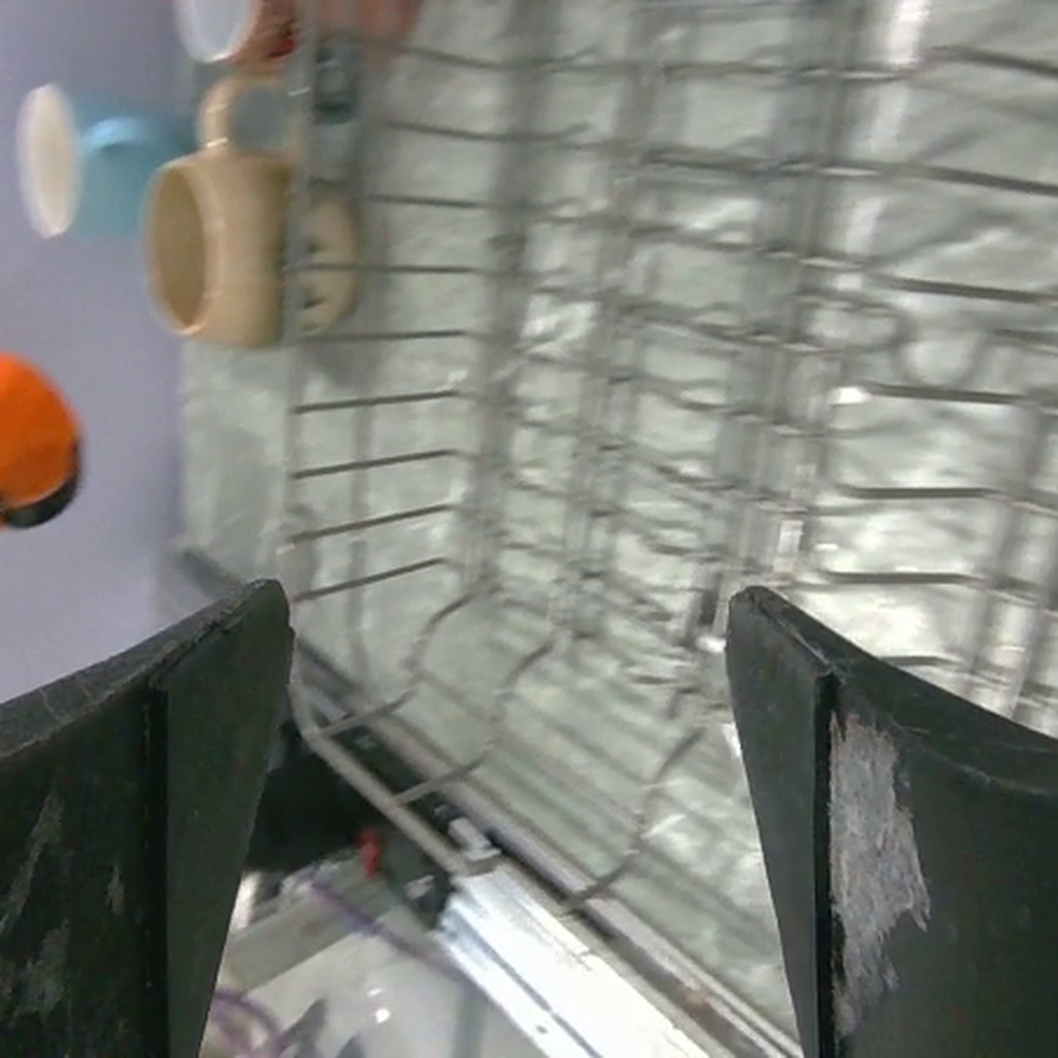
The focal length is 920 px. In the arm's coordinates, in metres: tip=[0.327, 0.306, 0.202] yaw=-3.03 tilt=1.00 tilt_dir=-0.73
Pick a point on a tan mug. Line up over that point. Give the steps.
Tan mug: pixel (216, 204)
Going straight down, the gripper lands at: (979, 462)
Error right in the image ~ -0.318 m
Error up in the image ~ 0.090 m
Image right, in the arm's axes = (cos(yaw), sin(yaw)) = (cos(-3.03), sin(-3.03)) = (-0.994, -0.111)
Image up, in the arm's axes = (-sin(yaw), cos(yaw)) = (0.111, -0.994)
Move = error right * image right + error up * image up = -0.318 * (-0.994, -0.111) + 0.090 * (0.111, -0.994) = (0.326, -0.054) m
Target = tip + move = (0.327, 0.306) + (0.326, -0.054) = (0.653, 0.252) m
Distance to move = sqrt(0.326**2 + (-0.054)**2) = 0.330 m
Lined up before the move (within 0.02 m)? 0.330 >= 0.02, so no
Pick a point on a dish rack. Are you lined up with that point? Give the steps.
Dish rack: pixel (813, 269)
Going straight down, the gripper lands at: (979, 462)
Error right in the image ~ -0.060 m
Error up in the image ~ 0.058 m
Image right, in the arm's axes = (cos(yaw), sin(yaw)) = (cos(-3.03), sin(-3.03)) = (-0.994, -0.111)
Image up, in the arm's axes = (-sin(yaw), cos(yaw)) = (0.111, -0.994)
Move = error right * image right + error up * image up = -0.060 * (-0.994, -0.111) + 0.058 * (0.111, -0.994) = (0.066, -0.051) m
Target = tip + move = (0.327, 0.306) + (0.066, -0.051) = (0.393, 0.255) m
Distance to move = sqrt(0.066**2 + (-0.051)**2) = 0.083 m
Lined up (within 0.02 m)? 0.083 >= 0.02, so no
